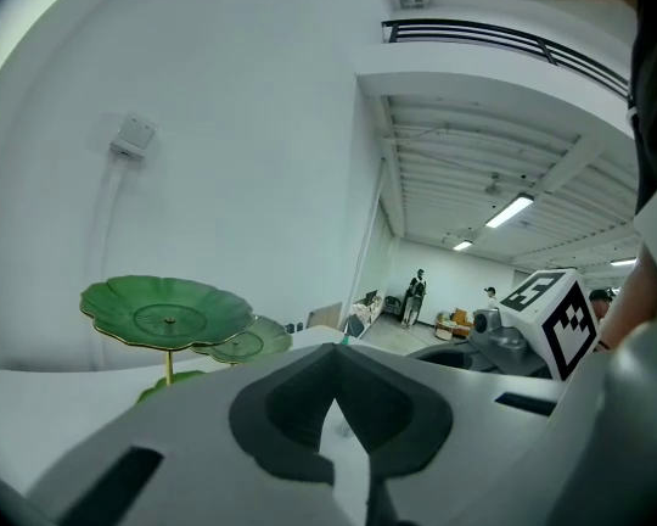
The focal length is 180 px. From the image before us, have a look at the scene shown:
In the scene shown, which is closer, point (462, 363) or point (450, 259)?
point (462, 363)

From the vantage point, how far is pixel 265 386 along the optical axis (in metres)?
0.061

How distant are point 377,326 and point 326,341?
3.744m

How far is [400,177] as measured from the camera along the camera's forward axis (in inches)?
102.56

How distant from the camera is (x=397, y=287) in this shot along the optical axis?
5183 mm

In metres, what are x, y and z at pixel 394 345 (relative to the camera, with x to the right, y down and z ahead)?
(1.287, 1.620, 3.326)

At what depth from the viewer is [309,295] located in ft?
3.827

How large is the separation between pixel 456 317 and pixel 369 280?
325.2 centimetres

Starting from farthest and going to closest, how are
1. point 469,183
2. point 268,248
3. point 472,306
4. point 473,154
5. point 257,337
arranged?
1. point 472,306
2. point 469,183
3. point 473,154
4. point 268,248
5. point 257,337

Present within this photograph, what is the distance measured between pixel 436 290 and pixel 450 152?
4.123m

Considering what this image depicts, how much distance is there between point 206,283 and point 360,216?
1478 mm

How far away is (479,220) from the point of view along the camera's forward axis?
301.0 cm

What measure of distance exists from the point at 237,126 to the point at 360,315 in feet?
10.099

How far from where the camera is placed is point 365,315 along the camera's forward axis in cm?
325.7

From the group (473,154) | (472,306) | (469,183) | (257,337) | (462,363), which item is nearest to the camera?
(462,363)

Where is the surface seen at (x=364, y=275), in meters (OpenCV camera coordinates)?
(0.622, 0.225, 3.149)

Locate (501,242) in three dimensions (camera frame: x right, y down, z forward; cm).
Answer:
(415.4, -43.6, 339.6)

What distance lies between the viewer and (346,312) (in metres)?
1.997

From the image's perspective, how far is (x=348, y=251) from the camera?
1638 millimetres

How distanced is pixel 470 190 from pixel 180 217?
10.781 feet

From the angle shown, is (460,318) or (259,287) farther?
(460,318)

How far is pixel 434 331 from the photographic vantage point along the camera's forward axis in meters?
4.504

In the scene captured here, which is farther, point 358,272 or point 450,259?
point 450,259
